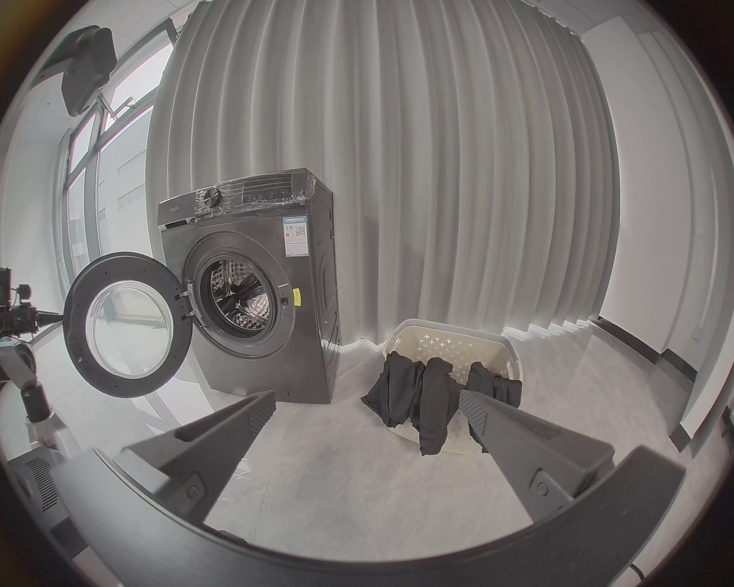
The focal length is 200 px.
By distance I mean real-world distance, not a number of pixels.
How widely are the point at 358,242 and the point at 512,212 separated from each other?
2.865 ft

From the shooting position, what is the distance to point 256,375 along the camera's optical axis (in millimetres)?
676

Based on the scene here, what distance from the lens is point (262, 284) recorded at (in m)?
0.56

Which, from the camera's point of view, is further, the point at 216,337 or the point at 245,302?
the point at 245,302

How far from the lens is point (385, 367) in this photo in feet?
1.65

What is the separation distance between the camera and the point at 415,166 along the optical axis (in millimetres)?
829

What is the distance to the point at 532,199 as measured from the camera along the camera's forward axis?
0.88m

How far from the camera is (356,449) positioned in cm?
55.7

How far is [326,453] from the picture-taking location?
538mm

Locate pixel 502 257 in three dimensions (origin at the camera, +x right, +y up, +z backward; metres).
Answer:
(0.774, 0.201, -0.987)

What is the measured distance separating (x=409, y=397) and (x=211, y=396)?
2.914 ft

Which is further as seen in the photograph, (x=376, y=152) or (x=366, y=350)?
(x=366, y=350)

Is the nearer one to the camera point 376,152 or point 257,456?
point 257,456

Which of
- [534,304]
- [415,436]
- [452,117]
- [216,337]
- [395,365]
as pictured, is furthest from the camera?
[534,304]

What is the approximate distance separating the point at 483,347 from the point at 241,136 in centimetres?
144.4

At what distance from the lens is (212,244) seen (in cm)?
51.5

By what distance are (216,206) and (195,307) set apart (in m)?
0.38

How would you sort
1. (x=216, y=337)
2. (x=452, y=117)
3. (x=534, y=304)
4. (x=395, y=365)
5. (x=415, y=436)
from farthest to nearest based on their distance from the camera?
(x=534, y=304), (x=452, y=117), (x=216, y=337), (x=415, y=436), (x=395, y=365)

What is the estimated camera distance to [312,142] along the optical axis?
0.80m

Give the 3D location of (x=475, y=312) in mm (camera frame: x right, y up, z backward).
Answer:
(643, -113, -1087)

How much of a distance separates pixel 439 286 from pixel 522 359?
2.204ft

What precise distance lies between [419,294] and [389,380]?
2.030 feet

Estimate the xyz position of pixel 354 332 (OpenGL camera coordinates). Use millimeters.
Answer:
(-73, -227, -1119)
